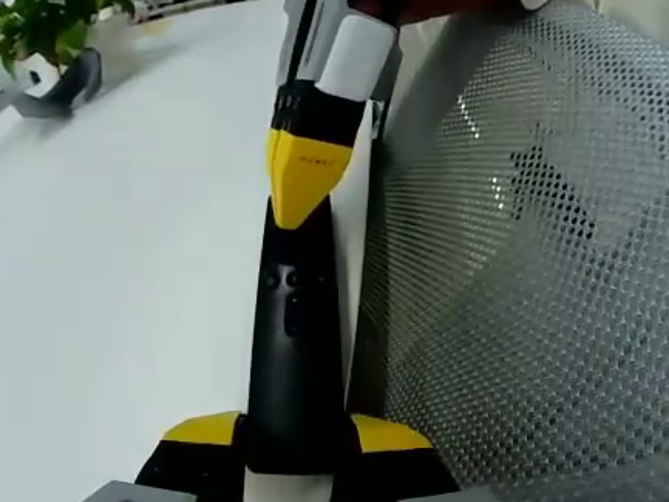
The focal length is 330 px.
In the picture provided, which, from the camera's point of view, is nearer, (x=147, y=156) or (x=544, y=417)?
(x=544, y=417)

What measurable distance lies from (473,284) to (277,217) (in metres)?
0.093

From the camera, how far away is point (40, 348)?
0.426ft

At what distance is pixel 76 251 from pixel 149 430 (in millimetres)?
146

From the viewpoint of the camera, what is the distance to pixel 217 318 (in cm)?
15.2

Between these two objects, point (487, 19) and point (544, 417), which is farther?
point (487, 19)

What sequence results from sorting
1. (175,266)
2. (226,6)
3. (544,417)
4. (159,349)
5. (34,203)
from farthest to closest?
(226,6), (34,203), (175,266), (159,349), (544,417)

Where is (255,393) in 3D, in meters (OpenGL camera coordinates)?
(-0.028, -0.052, -0.109)

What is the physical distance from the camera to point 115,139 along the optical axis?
279 millimetres

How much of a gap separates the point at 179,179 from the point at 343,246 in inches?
5.47

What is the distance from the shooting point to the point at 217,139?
0.854ft

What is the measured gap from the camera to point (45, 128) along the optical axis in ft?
1.117

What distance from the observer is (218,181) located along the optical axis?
8.70 inches

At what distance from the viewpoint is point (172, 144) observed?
0.260 meters

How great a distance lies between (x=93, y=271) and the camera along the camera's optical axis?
0.552ft

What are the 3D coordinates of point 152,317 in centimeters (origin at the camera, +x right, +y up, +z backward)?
(-9.5, -3.5, -15.1)

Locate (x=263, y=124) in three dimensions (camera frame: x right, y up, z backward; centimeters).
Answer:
(-6.2, 11.4, -27.4)

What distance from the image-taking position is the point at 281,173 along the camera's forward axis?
128mm

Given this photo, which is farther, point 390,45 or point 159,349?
point 159,349

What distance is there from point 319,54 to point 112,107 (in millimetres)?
412

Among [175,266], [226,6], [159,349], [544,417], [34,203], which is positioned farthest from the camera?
[226,6]

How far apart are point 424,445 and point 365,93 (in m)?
0.118
